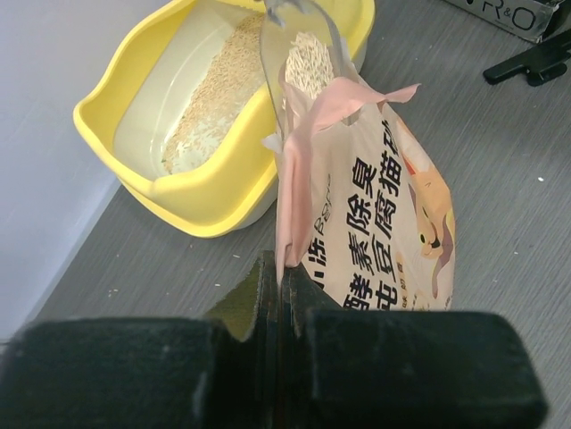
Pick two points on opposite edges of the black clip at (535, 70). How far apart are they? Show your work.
Real size ≈ 4.1 cm
Edge pixels: (526, 51), (542, 84)
Size in the image = √((542 - 526)² + (84 - 51)²) = 37 px
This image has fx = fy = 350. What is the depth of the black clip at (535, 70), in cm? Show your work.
Distance from the camera = focal length × real size / size in the image = 350 × 4.1 / 37 = 38.8 cm
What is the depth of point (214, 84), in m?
0.54
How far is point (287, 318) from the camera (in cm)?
8.0
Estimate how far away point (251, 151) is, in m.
0.36
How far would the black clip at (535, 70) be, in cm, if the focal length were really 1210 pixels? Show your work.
Distance from the camera = focal length × real size / size in the image = 1210 × 4.1 / 37 = 134.1 cm
